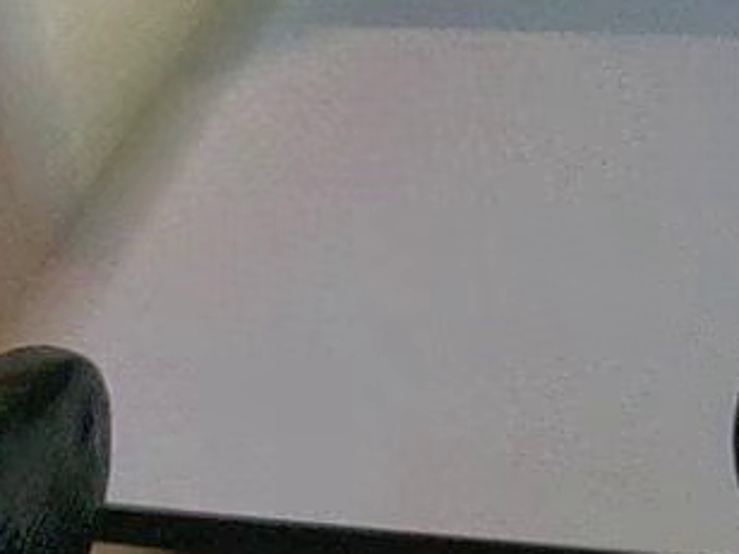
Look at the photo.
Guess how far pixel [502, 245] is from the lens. About 332mm.
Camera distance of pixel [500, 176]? About 367mm.
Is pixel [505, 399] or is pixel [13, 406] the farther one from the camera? Pixel [505, 399].
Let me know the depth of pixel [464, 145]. About 387mm.
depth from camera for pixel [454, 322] About 302mm.
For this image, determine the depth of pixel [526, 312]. About 302mm.
